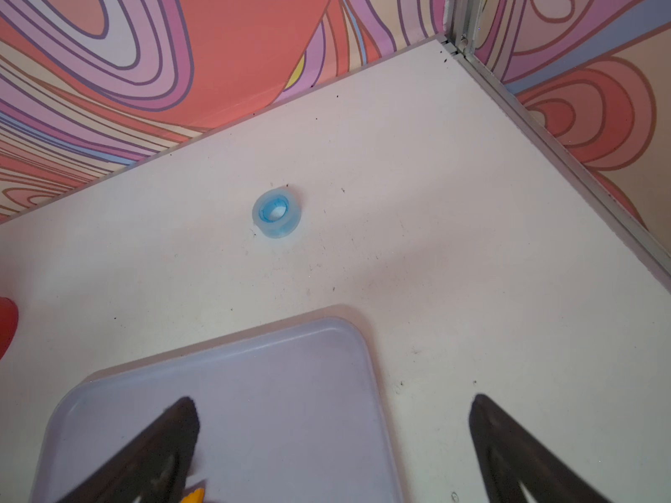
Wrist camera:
<question>Depth to the blue tape roll at x=277, y=213, please. Answer in cm. Use a full sentence.</question>
<answer>In camera coordinates, the blue tape roll at x=277, y=213 has a depth of 33.5 centimetres.</answer>
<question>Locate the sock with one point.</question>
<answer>I can't find the sock in this picture.</answer>
<question>Now find how far pixel x=175, y=275 is from pixel x=80, y=92. Answer in cm. Tell me briefly.</question>
<answer>The 3D distance between pixel x=80, y=92 and pixel x=175, y=275 comes to 27.3 centimetres.</answer>
<question>If you measured straight from pixel x=196, y=187 to pixel x=171, y=82 with a ruler, what would you get (cm)? Tell me briefly.</question>
<answer>Between pixel x=196, y=187 and pixel x=171, y=82, the distance is 14.3 centimetres.</answer>
